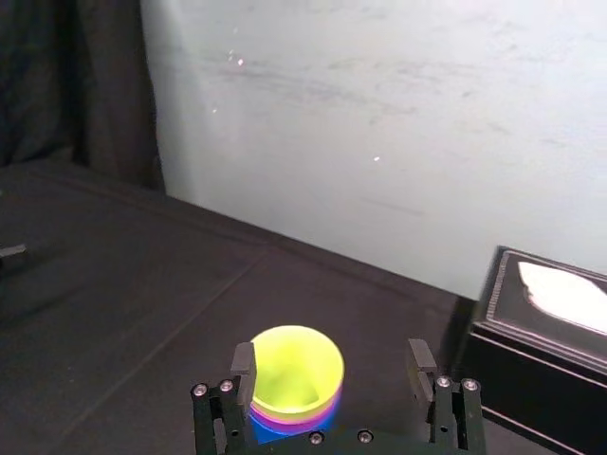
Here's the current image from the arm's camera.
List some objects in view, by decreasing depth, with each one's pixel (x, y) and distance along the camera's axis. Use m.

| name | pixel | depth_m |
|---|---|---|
| black curtain | [75, 83] | 0.743 |
| black box | [535, 344] | 0.263 |

